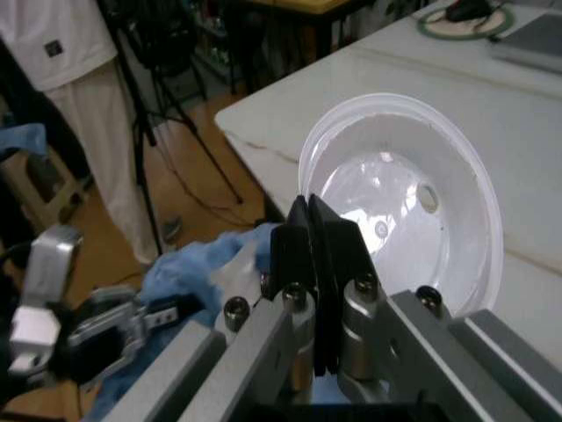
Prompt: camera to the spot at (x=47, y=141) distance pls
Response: 73.5 inches

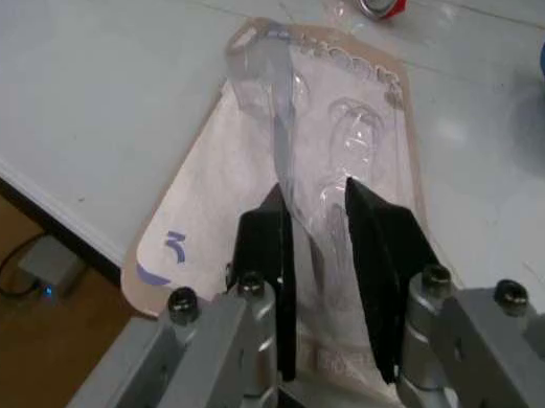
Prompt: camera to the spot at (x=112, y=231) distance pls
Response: 5.0 inches

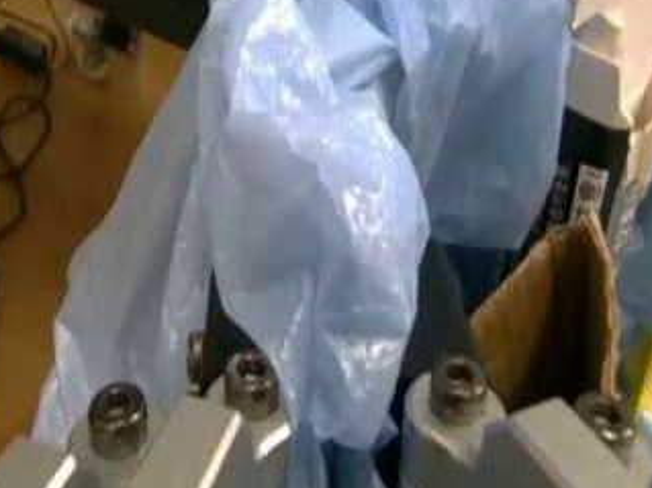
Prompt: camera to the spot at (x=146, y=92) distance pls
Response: 54.0 inches

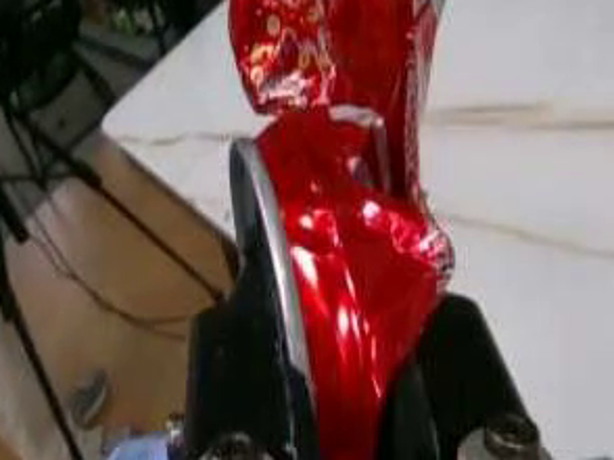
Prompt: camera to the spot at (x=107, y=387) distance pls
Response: 71.1 inches

